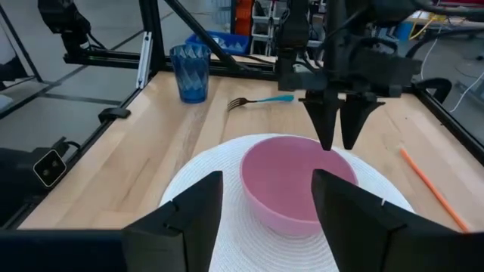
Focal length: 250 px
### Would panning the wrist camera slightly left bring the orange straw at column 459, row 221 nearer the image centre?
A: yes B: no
B

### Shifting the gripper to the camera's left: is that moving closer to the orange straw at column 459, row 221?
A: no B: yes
A

